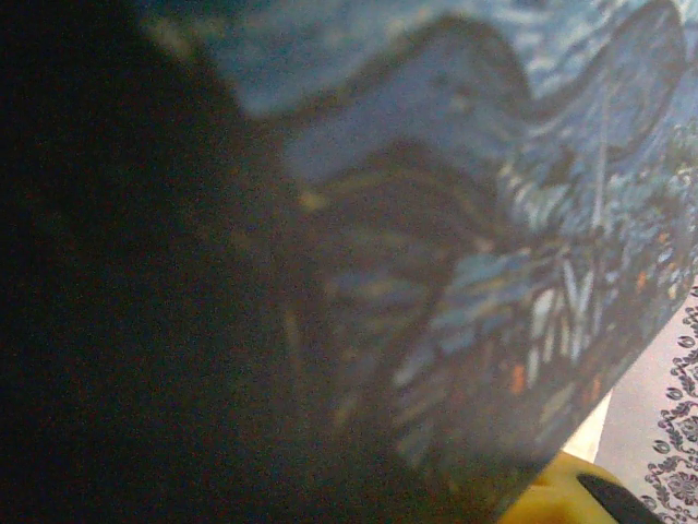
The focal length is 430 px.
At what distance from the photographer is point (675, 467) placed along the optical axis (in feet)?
1.46

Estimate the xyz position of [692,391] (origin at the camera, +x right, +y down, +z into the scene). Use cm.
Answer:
(37.7, 13.5, 45.7)

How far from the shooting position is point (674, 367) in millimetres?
472

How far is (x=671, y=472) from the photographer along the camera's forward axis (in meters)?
0.45

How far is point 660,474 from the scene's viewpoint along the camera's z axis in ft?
1.48

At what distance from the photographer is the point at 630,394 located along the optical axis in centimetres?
48.8

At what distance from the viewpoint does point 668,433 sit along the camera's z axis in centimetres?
45.7

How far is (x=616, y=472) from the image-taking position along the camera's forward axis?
0.47 metres

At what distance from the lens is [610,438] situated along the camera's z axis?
48.6 centimetres

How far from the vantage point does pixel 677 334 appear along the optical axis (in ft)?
1.57
